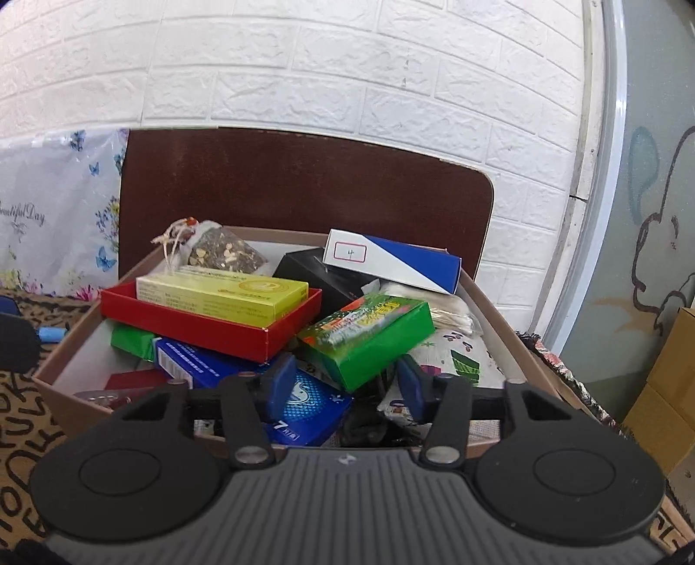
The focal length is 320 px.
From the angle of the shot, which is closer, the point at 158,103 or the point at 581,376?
the point at 158,103

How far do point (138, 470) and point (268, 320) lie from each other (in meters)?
0.137

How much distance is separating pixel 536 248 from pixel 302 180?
1.322 ft

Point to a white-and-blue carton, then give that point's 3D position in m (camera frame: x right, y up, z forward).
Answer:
[391, 261], at (0.035, 0.019, 0.262)

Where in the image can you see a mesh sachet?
(222, 250)

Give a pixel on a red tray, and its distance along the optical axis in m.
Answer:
(209,324), 0.155 m

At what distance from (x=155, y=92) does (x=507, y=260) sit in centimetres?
58.4

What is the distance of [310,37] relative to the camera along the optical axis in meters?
0.322

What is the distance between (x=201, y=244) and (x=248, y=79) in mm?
227

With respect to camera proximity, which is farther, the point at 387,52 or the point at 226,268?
the point at 387,52

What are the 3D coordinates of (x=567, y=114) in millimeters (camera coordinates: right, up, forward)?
(373, 292, 404)

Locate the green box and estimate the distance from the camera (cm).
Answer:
(369, 335), 14.9 cm

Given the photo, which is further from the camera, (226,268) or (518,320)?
(518,320)

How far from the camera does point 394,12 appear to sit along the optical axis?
0.319m

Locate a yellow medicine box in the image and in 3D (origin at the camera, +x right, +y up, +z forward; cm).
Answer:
(222, 294), at (-7.7, -0.6, 18.7)

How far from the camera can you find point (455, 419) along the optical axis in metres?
0.068

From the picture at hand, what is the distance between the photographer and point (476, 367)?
0.189 m

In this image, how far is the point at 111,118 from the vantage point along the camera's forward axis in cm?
30.9

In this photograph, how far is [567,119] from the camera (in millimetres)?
408

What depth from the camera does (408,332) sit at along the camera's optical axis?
148 mm

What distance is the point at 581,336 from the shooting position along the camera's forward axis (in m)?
0.571

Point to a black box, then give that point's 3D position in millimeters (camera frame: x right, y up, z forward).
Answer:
[304,270], at (-35, 12, 254)

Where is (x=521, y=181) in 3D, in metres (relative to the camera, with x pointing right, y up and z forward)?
(0.272, 0.163, 0.440)
